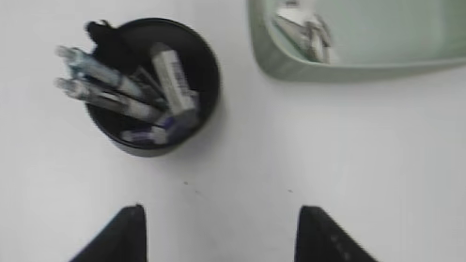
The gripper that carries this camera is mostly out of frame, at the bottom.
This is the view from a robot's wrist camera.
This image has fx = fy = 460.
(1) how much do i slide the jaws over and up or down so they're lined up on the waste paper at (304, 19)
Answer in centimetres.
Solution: Right 7.7 centimeters; up 0.9 centimeters.
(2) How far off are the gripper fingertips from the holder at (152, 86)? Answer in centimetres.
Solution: 20.9 centimeters.
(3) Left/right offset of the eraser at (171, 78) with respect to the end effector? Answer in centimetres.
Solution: Left 2.9 centimeters.
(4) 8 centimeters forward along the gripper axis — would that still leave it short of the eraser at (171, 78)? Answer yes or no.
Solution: Yes.
